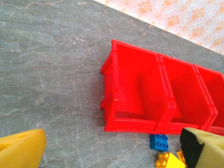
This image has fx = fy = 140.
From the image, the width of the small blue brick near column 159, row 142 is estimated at 1.5 inches.
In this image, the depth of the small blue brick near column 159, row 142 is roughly 11.1 inches.
